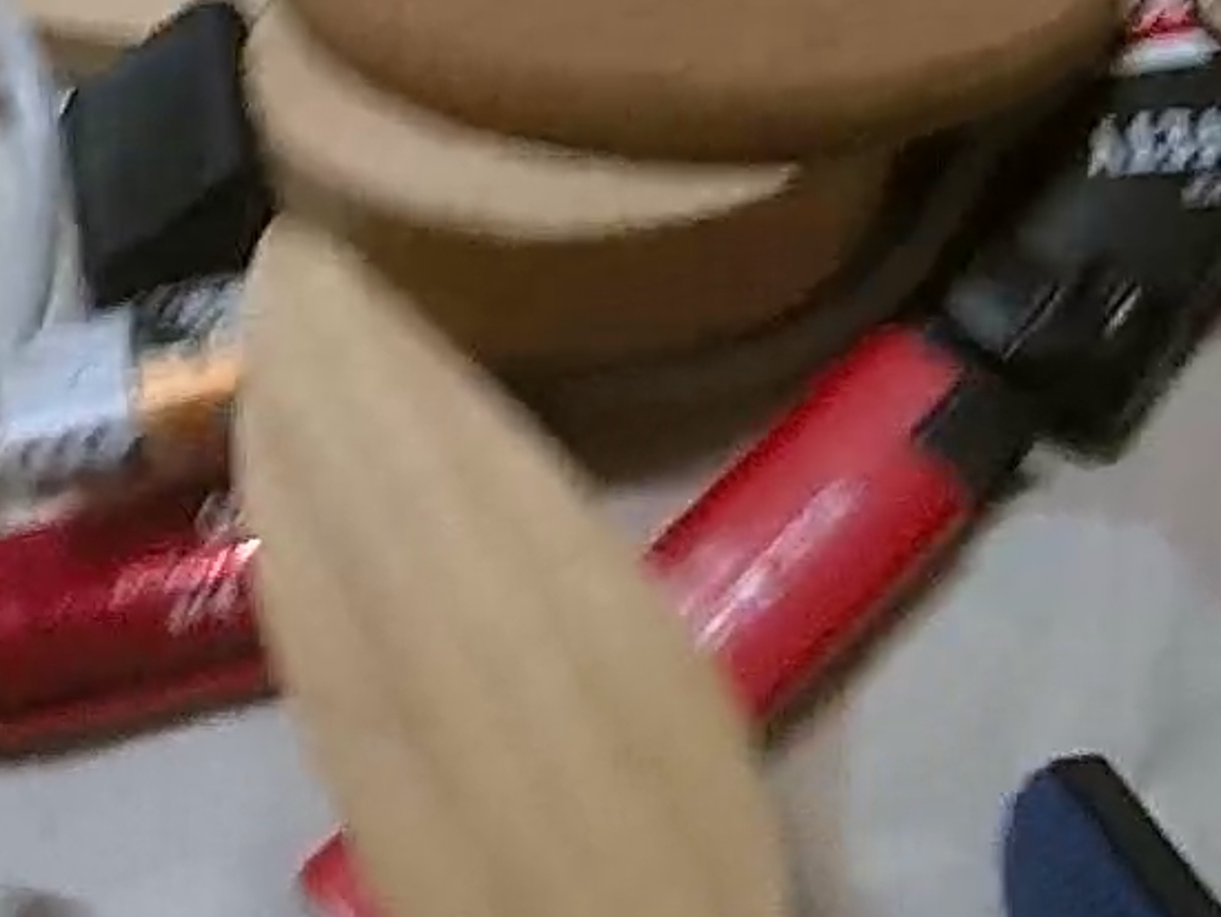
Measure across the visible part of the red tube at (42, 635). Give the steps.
Actual span ~ 2.2 cm
Edges: (15, 533), (70, 741)
Span in pixels = sqrt((70 - 15)**2 + (741 - 533)**2) = 215 px
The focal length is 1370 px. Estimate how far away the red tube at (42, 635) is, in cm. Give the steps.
Depth = focal length * actual span / span in pixels = 1370 * 2.2 / 215 = 14.0 cm
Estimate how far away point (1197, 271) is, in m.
0.122
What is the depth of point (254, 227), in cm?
13.4
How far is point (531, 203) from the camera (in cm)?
11.7
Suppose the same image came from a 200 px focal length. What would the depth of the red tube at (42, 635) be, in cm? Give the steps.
Depth = focal length * actual span / span in pixels = 200 * 2.2 / 215 = 2.0 cm
